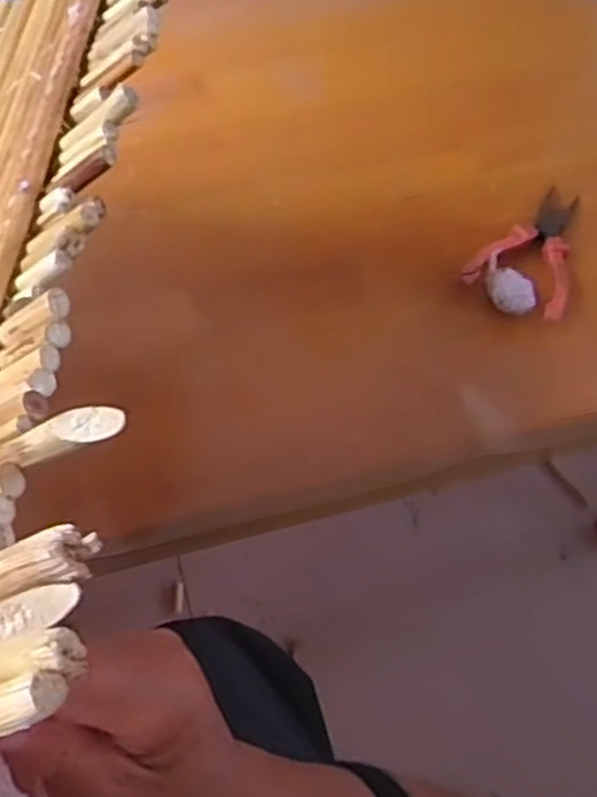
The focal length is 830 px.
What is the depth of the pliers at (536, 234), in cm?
65.7
